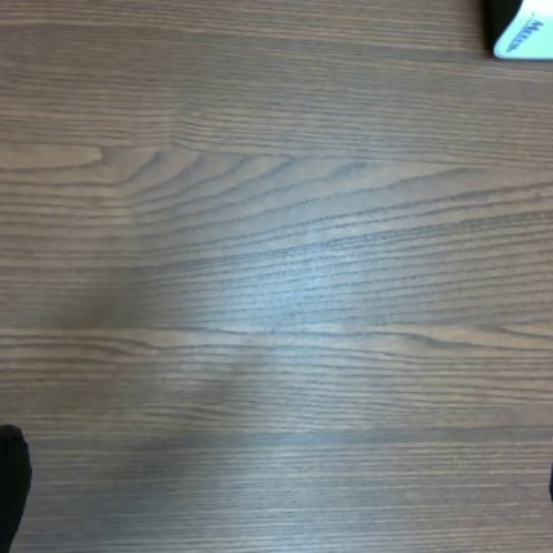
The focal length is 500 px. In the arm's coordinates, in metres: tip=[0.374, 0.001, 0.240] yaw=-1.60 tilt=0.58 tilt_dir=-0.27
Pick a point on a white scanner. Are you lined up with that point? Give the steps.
White scanner: at (547, 29)
Spot straight below the gripper: (225, 367)
Offset right in the image: about 0.223 m
Offset up in the image: about 0.242 m
Image right, in the arm's axes = (cos(yaw), sin(yaw)) = (cos(-1.60), sin(-1.60)) = (-0.029, -1.000)
Image up, in the arm's axes = (-sin(yaw), cos(yaw)) = (1.000, -0.029)
Move = offset right * image right + offset up * image up = 0.223 * (-0.029, -1.000) + 0.242 * (1.000, -0.029) = (0.236, -0.230) m
New position = tip + move = (0.374, 0.001) + (0.236, -0.230) = (0.610, -0.229) m
Length of the move = sqrt(0.236^2 + (-0.230)^2) = 0.330 m
Lined up (within 0.02 m)? 0.330 >= 0.02, so no
